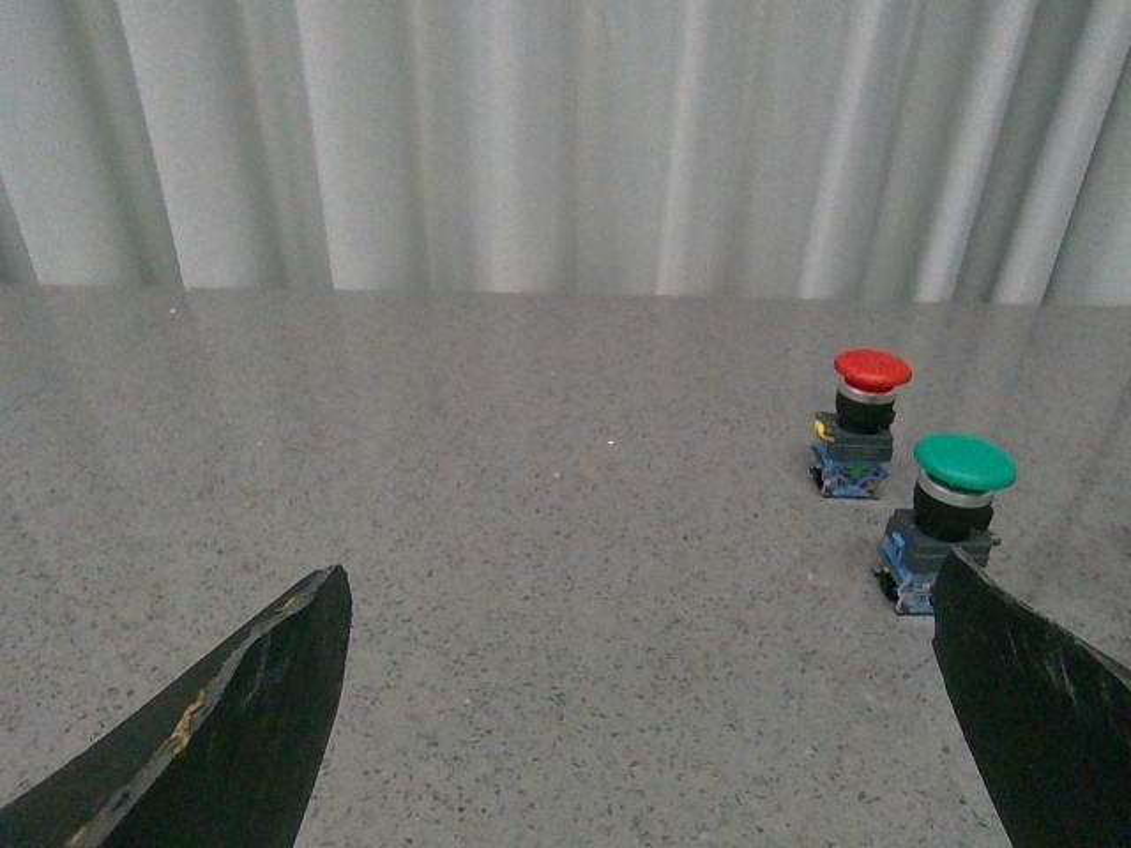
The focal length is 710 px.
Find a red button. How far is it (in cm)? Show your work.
Pixel: (873, 371)
Endpoints: (838, 371), (910, 371)
Size in the image = 910 − 838 = 72 px
Real size ≈ 3.6 cm
Distance from the camera = focal length × real size / size in the image = 710 × 3.6 / 72 = 35.5 cm
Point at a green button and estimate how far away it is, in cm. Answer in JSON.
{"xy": [967, 463], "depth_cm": 27.8}
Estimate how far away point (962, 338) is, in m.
0.61
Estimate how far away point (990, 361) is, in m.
0.57
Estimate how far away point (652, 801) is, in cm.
23.0
